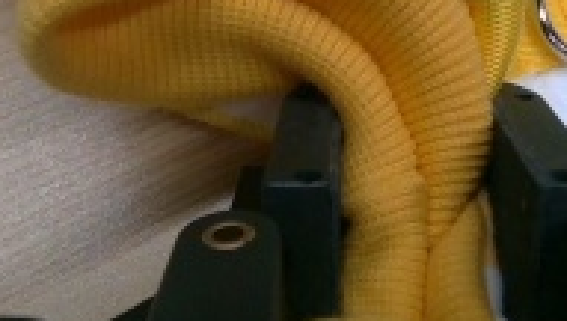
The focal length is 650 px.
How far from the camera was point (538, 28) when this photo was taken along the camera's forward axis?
11.3cm

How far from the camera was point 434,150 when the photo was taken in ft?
0.29

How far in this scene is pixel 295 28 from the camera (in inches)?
3.17

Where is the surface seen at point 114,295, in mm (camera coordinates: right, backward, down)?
(-26, -106, 21)

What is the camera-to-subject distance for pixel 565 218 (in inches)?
2.88

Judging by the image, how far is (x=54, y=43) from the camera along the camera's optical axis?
0.245ft

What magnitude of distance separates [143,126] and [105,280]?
0.03 meters

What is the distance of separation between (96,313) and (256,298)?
50 millimetres

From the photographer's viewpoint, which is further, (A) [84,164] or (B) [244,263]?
(A) [84,164]

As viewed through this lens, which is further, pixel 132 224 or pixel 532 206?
pixel 132 224

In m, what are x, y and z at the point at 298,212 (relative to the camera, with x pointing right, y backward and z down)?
(0.002, -0.076, 0.006)

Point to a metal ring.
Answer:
[565, 1]

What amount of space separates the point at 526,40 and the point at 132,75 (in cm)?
7.1

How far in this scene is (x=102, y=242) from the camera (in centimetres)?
10.8

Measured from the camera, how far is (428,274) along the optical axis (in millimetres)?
88

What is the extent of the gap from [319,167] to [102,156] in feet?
0.16

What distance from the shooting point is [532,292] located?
0.08m

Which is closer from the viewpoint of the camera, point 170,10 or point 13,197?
point 170,10
